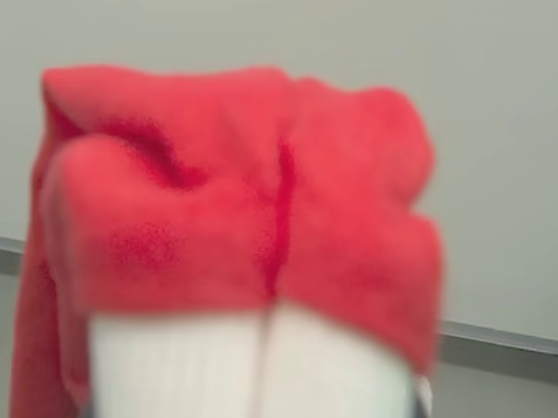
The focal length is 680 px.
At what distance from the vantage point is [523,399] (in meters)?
0.804

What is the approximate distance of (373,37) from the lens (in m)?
0.631

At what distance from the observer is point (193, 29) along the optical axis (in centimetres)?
66.1

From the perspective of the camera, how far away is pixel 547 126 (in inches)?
25.39

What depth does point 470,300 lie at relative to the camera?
30.18 inches

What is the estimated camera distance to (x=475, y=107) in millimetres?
649

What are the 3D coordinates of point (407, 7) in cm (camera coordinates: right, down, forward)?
(11.9, -18.4, 60.9)

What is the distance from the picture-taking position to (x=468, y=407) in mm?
794

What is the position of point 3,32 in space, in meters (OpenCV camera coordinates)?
(-0.305, -0.193, 0.707)

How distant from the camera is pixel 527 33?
602mm

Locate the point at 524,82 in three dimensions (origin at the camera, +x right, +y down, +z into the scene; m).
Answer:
(0.225, -0.116, 0.626)

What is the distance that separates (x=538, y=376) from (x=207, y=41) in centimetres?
53.9

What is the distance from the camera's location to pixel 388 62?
64.1 centimetres
